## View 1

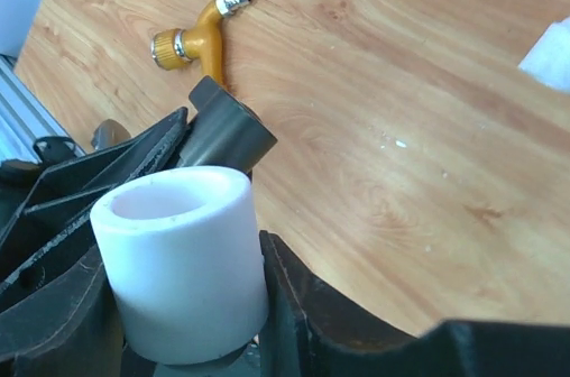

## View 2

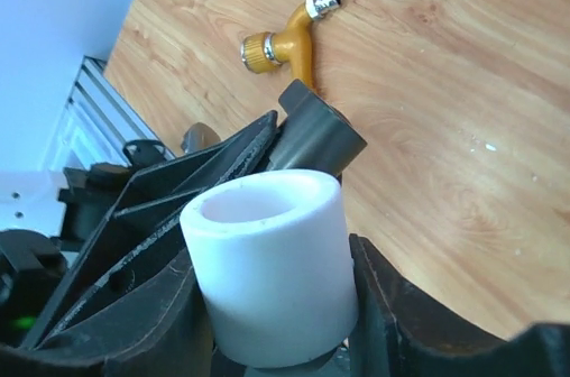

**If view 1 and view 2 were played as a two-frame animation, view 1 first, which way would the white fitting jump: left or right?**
Right

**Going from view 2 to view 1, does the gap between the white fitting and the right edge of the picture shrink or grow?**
Grow

